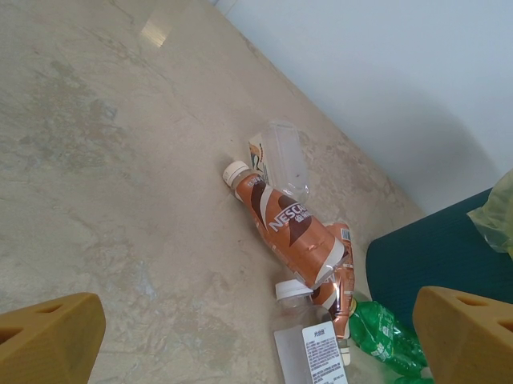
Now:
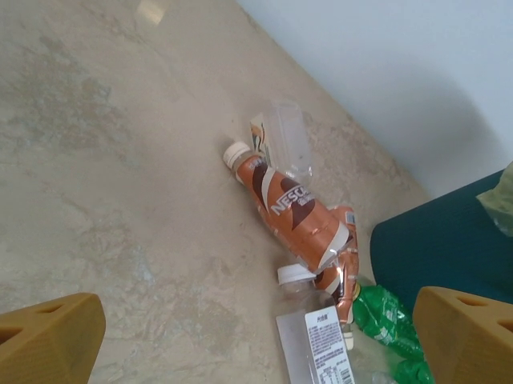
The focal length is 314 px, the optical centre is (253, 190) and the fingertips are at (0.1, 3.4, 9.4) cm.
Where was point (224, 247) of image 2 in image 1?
[223, 263]
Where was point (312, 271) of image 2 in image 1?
[309, 286]
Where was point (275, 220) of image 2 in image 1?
[273, 236]
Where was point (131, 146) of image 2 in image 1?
[135, 164]
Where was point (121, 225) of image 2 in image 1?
[124, 240]
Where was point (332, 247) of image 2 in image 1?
[328, 263]
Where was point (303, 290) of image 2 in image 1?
[300, 306]
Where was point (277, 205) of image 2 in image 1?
[275, 221]
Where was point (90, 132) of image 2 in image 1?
[97, 151]
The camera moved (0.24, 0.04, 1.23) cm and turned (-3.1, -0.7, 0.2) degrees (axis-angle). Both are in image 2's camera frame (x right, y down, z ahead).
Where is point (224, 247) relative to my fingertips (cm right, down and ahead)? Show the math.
Match in image 1: (223, 263)
Lens distortion: small
Corrected for the turn = (223, 263) rotated by (3.1, 0.7, -0.2) degrees = (227, 245)
Shift in x = 227 - 224 = 3 px, too small to triangulate
Depth by eye ≈ 32.3 cm
Right of the camera = (x - centre x) · depth / focal length = (224 - 253) · 32.3 / 314 = -3.0 cm
Down from the camera = (y - centre y) · depth / focal length = (247 - 190) · 32.3 / 314 = 5.9 cm
Offset = (right, down, depth) - fingertips = (-3.0, 5.9, 32.3) - (0.1, 3.4, 9.4) = (-3.1, 2.5, 22.9) cm
Is that point where the fingertips would close? no
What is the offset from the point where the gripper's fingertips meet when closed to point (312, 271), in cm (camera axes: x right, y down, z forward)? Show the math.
Match in image 1: (309, 286)
Lens distortion: small
Corrected for the turn = (309, 286) rotated by (3.1, 0.7, -0.2) degrees = (312, 268)
Shift in y = 268 - 271 = -3 px, too small to triangulate
Depth by eye ≈ 30.5 cm
Right of the camera = (x - centre x) · depth / focal length = (312 - 253) · 30.5 / 314 = 5.7 cm
Down from the camera = (y - centre y) · depth / focal length = (271 - 190) · 30.5 / 314 = 7.9 cm
Offset = (right, down, depth) - fingertips = (5.7, 7.9, 30.5) - (0.1, 3.4, 9.4) = (5.6, 4.5, 21.1) cm
Is that point where the fingertips would close? no
